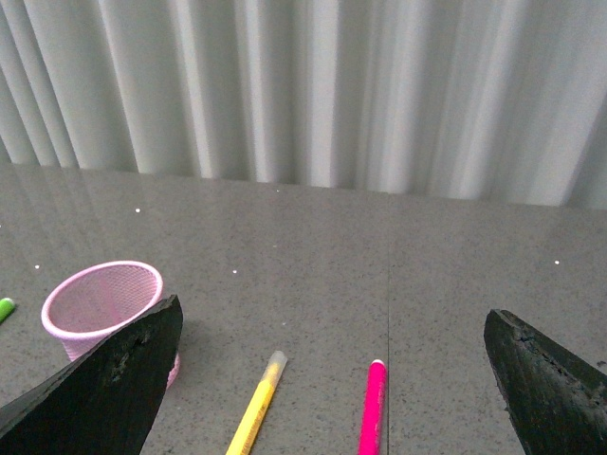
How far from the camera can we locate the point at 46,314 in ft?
0.964

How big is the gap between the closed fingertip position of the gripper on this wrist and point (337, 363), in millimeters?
281

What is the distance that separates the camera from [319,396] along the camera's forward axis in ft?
1.082

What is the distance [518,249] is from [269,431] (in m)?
0.426

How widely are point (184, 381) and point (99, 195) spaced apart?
460 millimetres

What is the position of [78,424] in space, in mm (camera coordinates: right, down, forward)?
(-38, 32, 62)

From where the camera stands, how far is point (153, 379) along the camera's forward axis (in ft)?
0.277

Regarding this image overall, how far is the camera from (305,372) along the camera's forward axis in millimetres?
351

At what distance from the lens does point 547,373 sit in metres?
0.077

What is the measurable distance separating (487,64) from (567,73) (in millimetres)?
118

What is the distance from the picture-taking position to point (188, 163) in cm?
77.9

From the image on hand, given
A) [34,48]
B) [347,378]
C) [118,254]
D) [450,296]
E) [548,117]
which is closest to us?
[347,378]

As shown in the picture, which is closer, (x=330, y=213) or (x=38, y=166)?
(x=330, y=213)

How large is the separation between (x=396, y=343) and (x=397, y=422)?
0.087 m

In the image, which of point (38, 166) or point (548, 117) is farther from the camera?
point (38, 166)

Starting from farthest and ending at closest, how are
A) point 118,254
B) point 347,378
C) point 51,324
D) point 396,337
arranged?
1. point 118,254
2. point 396,337
3. point 347,378
4. point 51,324

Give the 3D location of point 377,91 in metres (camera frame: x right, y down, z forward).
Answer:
(0.124, -0.237, 0.635)

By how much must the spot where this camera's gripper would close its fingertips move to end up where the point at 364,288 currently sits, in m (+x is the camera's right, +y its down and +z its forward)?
(0.066, 0.046, 0.356)

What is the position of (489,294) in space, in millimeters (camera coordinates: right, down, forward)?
(223, 74, 448)

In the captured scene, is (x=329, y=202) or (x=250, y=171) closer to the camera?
(x=329, y=202)

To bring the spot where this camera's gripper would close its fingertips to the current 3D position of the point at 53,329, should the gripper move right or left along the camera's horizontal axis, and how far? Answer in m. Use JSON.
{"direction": "left", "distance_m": 0.197}

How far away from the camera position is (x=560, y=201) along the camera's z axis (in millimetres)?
640

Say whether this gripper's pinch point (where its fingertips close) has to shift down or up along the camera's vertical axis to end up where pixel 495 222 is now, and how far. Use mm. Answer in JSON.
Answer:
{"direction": "up", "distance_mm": 38}

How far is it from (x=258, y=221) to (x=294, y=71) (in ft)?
0.886

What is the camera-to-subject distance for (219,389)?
33.5 centimetres

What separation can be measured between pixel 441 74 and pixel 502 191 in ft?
0.789

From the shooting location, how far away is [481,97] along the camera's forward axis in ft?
1.941
